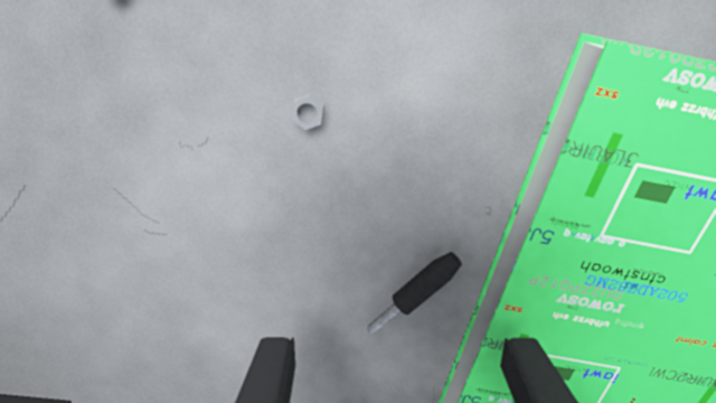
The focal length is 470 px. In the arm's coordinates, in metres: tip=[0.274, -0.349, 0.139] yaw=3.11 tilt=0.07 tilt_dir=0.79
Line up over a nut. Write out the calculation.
Nut: pixel (302, 120)
Where the gripper would land: (394, 265)
Gap right in the image ≈ -0.033 m
Gap up in the image ≈ 0.058 m
Image right, in the arm's axes = (cos(yaw), sin(yaw)) = (cos(3.11), sin(3.11)) = (-1.000, 0.032)
Image up, in the arm's axes = (-sin(yaw), cos(yaw)) = (-0.032, -1.000)
Move = gap right × image right + gap up × image up = -0.033 × (-1.000, 0.032) + 0.058 × (-0.032, -1.000) = (0.031, -0.059) m
Target = tip + move = (0.274, -0.349) + (0.031, -0.059) = (0.305, -0.408) m
Distance to move = √(0.031² + (-0.059)²) = 0.067 m
Already lined up (within 0.02 m)? 0.067 ≥ 0.02, so no
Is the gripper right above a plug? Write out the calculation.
Plug: pixel (420, 289)
Where the gripper would land: (394, 265)
Gap right in the image ≈ 0.009 m
Gap up in the image ≈ -0.004 m
Image right, in the arm's axes = (cos(yaw), sin(yaw)) = (cos(3.11), sin(3.11)) = (-1.000, 0.032)
Image up, in the arm's axes = (-sin(yaw), cos(yaw)) = (-0.032, -1.000)
Move = gap right × image right + gap up × image up = 0.009 × (-1.000, 0.032) + (-0.004) × (-0.032, -1.000) = (-0.009, 0.004) m
Target = tip + move = (0.274, -0.349) + (-0.009, 0.004) = (0.265, -0.345) m
Distance to move = √((-0.009)² + 0.004²) = 0.010 m
Lined up (within 0.02 m)? 0.010 < 0.02, so yes
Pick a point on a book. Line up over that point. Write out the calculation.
Book: pixel (610, 237)
Where the gripper would land: (394, 265)
Gap right in the image ≈ 0.066 m
Gap up in the image ≈ 0.026 m
Image right, in the arm's axes = (cos(yaw), sin(yaw)) = (cos(3.11), sin(3.11)) = (-1.000, 0.032)
Image up, in the arm's axes = (-sin(yaw), cos(yaw)) = (-0.032, -1.000)
Move = gap right × image right + gap up × image up = 0.066 × (-1.000, 0.032) + 0.026 × (-0.032, -1.000) = (-0.067, -0.024) m
Target = tip + move = (0.274, -0.349) + (-0.067, -0.024) = (0.207, -0.373) m
Distance to move = √((-0.067)² + (-0.024)²) = 0.071 m
Already lined up (within 0.02 m)? 0.071 ≥ 0.02, so no
